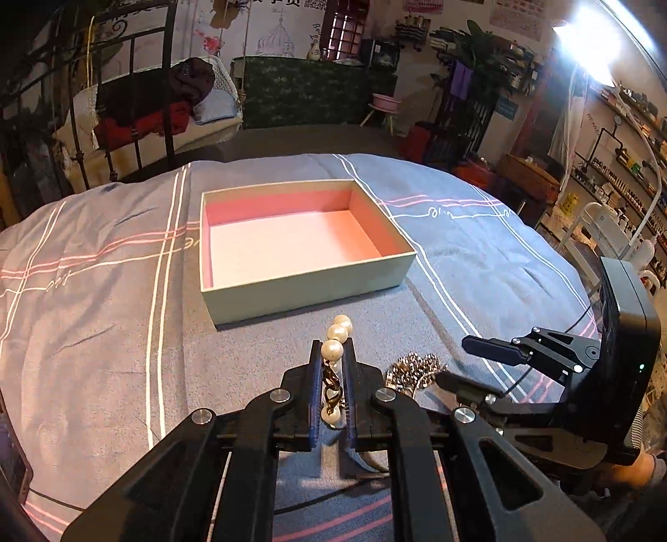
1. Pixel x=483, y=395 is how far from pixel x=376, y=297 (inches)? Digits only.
5.9
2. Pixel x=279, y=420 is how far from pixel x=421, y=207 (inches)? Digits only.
16.0
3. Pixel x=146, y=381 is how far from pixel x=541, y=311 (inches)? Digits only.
18.8
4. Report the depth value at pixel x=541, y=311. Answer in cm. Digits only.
27.9
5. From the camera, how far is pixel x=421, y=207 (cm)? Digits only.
40.1
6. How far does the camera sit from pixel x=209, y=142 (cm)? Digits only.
115.5
